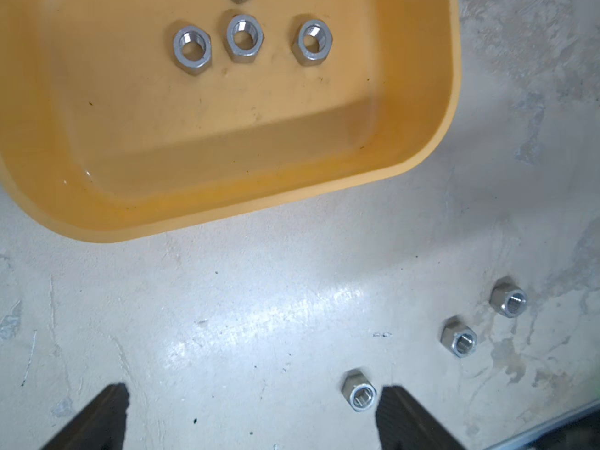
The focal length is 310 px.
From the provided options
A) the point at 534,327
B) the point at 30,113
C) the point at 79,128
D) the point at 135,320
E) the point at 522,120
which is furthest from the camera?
the point at 534,327

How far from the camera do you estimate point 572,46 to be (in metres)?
0.283

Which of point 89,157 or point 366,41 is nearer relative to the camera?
point 89,157

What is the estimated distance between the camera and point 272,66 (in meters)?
0.209

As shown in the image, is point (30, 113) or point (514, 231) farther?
point (514, 231)

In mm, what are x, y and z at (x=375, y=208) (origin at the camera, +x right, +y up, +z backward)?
(57, 12, -252)

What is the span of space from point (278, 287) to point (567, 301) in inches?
11.02

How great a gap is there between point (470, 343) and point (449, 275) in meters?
0.058

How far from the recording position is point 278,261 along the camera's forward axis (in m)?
0.234

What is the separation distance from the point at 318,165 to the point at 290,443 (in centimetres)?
21.6

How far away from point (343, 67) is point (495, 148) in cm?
14.6

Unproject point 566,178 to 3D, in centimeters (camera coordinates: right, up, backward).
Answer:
(22.8, 3.7, -30.1)

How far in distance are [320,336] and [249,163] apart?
14.1cm

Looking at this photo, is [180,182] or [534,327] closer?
[180,182]

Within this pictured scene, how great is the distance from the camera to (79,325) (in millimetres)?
198

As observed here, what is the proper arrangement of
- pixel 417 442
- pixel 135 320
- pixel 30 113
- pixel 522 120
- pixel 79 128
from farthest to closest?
pixel 522 120, pixel 135 320, pixel 79 128, pixel 30 113, pixel 417 442

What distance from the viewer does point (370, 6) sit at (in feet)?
0.731

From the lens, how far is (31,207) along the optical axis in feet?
0.425

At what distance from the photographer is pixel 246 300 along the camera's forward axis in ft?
0.758

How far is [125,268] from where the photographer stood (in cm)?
20.2

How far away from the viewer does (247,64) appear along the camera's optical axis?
204 millimetres

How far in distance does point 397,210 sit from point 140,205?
0.634ft

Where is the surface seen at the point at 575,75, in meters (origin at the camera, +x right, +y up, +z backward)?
(0.225, 0.115, -0.288)
